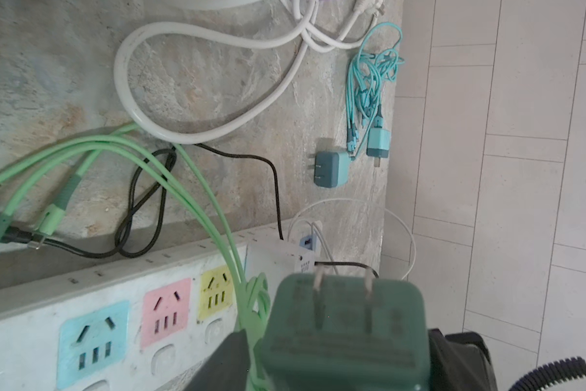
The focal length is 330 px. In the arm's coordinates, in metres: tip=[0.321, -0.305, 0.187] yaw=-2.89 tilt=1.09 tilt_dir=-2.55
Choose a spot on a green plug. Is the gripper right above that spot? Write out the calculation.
Green plug: pixel (345, 336)
Where the gripper would land: (48, 238)
Offset right in the image ≈ -0.008 m (as if seen from straight overhead; perspective puts the point's pixel right of the landing spot)
Offset up in the image ≈ 0.012 m (as if seen from straight overhead; perspective puts the point's pixel below the landing spot)
Image right, in the arm's axes = (cos(yaw), sin(yaw)) = (cos(-2.89), sin(-2.89)) = (-0.969, -0.249)
Image up, in the arm's axes = (-sin(yaw), cos(yaw)) = (0.249, -0.969)
Move = offset right × image right + offset up × image up = -0.008 × (-0.969, -0.249) + 0.012 × (0.249, -0.969) = (0.011, -0.010) m
Goal = tip + move = (0.321, -0.305) + (0.011, -0.010) = (0.332, -0.315) m
Distance to move = √(0.011² + (-0.010)²) = 0.015 m
Lined up (within 0.02 m)? 0.015 < 0.02, so yes
